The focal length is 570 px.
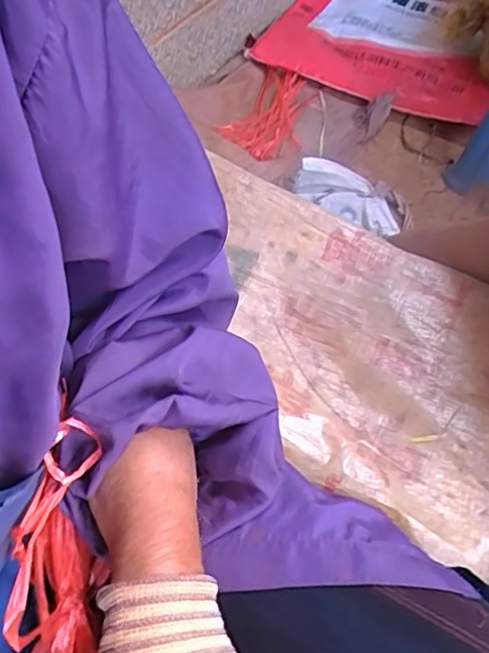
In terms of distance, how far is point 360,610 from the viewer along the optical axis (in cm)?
28.7

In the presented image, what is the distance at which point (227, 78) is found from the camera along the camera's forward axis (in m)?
1.147

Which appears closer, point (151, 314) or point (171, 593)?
point (171, 593)

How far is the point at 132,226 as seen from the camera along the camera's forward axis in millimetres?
277

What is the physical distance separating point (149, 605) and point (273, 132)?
0.951 metres

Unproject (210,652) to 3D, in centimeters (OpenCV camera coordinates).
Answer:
(-1.5, 13.7, 25.3)

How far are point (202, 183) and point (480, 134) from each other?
883 millimetres

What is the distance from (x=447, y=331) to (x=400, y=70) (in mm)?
790

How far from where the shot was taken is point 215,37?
42.97 inches

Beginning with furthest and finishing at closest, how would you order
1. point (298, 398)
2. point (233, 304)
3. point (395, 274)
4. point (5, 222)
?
point (395, 274), point (298, 398), point (233, 304), point (5, 222)

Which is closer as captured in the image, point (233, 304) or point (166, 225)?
point (166, 225)

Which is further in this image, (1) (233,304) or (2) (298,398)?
(2) (298,398)

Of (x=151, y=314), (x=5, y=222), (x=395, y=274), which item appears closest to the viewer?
(x=5, y=222)

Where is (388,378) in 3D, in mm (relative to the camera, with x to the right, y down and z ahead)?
(153, 55, 619)

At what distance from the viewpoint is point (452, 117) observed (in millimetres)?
1092

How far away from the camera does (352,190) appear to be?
0.990 metres

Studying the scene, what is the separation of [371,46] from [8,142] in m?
1.160

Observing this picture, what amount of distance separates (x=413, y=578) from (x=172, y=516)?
0.126m

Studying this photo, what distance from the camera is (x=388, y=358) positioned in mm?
631

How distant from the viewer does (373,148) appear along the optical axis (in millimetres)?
1106

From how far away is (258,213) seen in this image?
709 mm

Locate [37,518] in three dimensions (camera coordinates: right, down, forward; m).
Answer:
(-0.099, 0.092, 0.281)

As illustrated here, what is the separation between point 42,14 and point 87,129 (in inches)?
1.67
